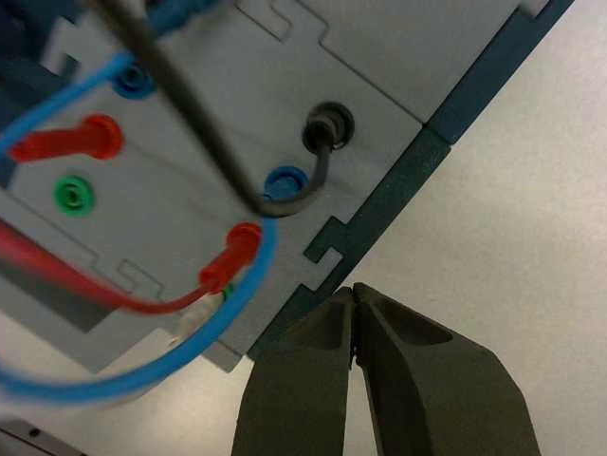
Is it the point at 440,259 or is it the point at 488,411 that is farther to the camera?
the point at 440,259

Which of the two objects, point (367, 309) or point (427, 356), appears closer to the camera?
point (427, 356)

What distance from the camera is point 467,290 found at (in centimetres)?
21.1

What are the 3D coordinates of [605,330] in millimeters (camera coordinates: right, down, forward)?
(160, 54, 203)

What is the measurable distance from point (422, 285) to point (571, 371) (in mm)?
97

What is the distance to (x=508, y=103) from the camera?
182 mm

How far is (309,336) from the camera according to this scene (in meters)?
0.093

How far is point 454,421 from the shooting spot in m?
0.068

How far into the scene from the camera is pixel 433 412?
0.224ft

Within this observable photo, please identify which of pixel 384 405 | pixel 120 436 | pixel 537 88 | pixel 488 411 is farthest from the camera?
pixel 120 436

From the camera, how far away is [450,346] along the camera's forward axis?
0.085 meters

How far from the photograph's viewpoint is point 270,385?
0.073 metres

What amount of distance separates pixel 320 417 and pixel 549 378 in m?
0.206

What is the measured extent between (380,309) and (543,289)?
0.460ft

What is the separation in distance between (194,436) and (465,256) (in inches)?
8.45

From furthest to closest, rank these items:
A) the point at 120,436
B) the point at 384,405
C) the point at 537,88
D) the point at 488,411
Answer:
the point at 120,436 → the point at 537,88 → the point at 384,405 → the point at 488,411

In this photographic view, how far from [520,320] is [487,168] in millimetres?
86

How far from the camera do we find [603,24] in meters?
0.165

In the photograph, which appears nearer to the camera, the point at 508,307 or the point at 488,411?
the point at 488,411

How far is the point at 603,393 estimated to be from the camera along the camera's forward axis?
213 mm

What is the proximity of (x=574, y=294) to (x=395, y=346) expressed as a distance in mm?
167

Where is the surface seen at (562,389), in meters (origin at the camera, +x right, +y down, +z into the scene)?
(0.146, 0.091, 0.216)

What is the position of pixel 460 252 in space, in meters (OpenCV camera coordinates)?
(0.082, 0.013, 0.206)
